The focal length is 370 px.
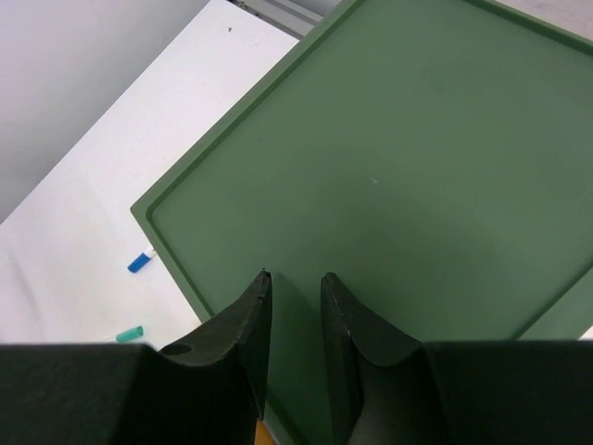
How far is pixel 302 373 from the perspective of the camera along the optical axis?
14.4cm

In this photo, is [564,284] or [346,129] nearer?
[564,284]

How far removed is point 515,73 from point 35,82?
2.257ft

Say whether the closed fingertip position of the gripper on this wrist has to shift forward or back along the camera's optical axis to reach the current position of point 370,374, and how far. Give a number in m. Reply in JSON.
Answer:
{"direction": "back", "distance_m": 0.094}

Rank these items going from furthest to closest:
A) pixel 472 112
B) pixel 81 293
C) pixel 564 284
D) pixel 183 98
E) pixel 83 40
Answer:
pixel 83 40 → pixel 183 98 → pixel 81 293 → pixel 472 112 → pixel 564 284

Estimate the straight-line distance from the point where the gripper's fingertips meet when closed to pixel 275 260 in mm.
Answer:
18

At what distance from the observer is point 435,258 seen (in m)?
0.142

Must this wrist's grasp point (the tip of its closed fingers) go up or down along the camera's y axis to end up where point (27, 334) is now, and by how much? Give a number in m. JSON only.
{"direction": "down", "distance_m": 0.123}

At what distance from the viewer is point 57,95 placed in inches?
23.87

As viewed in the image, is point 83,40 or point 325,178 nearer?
point 325,178

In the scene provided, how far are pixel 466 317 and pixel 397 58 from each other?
0.121 meters

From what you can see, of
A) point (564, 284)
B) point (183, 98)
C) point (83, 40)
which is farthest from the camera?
point (83, 40)

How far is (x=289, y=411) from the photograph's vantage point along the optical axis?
0.457ft

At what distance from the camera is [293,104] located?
0.601 ft

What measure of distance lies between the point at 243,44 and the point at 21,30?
323mm

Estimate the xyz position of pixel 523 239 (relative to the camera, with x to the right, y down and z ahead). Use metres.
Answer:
(0.082, 0.005, 0.134)

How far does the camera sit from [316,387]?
5.52 inches

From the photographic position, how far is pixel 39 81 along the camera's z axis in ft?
1.896

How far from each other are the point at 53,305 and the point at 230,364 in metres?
0.543

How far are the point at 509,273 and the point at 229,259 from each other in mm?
116

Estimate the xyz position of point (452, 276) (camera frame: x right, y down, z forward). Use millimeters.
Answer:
(57, 19, 138)

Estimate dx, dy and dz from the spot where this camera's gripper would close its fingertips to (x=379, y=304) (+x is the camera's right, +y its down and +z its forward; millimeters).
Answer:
(33, 9, -6)

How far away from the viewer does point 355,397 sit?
0.222 ft

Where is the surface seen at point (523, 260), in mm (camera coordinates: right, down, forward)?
(81, 12, 132)

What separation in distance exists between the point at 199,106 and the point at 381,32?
1.302ft

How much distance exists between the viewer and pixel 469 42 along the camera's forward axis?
0.535 ft

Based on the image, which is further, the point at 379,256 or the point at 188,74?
the point at 188,74
